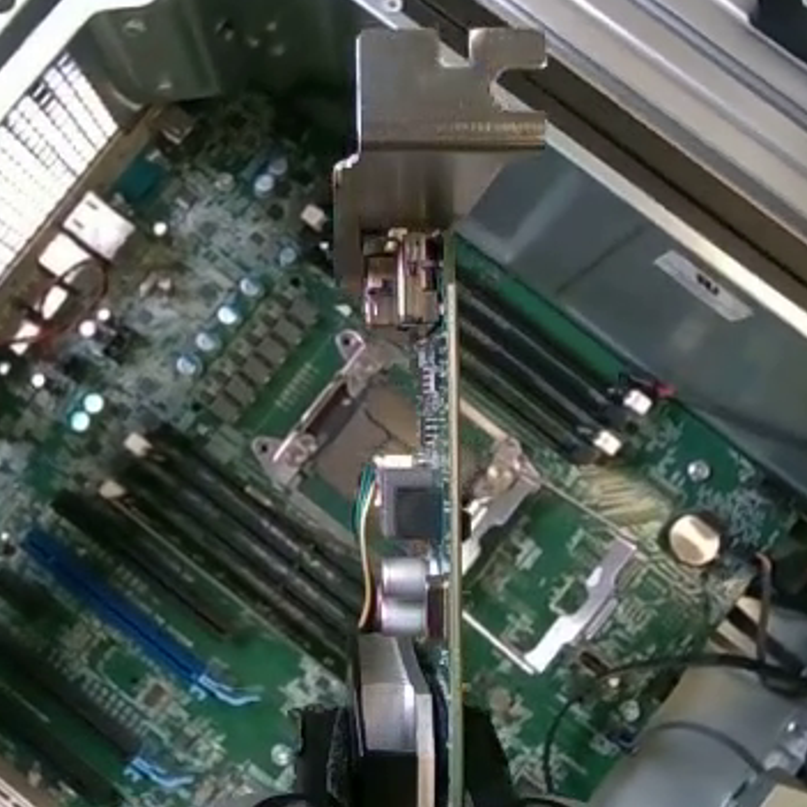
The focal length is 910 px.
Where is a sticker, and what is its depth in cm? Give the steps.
Position in the image: (720, 306)
Edge pixels: (663, 255), (745, 317)
Size in pixels = √((745 - 663)² + (317 - 255)²) = 103 px
True size ≈ 3.0 cm
Depth = focal length · true size / size in pixels = 910 · 3.0 / 103 = 26.5 cm
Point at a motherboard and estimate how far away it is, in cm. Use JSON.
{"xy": [102, 628], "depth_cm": 37.0}
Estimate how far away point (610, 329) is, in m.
0.355
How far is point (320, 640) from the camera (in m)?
0.363
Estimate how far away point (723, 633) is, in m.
0.373
